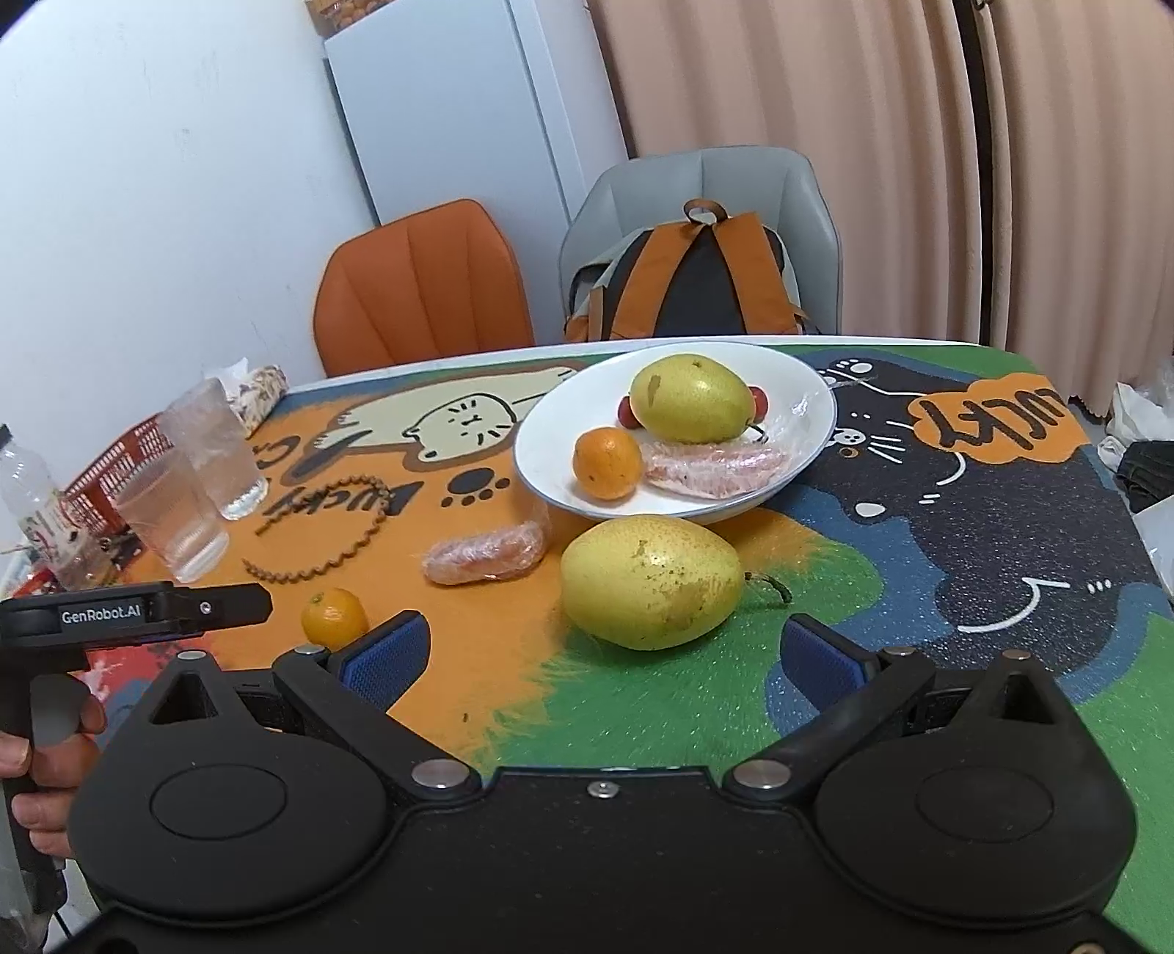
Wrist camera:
depth check: the pear at 687,398 vs the backpack at 682,279, which is farther
=> The backpack
4 cm wide hole, the pear at 687,398 pass or not
Return a boolean.
=> False
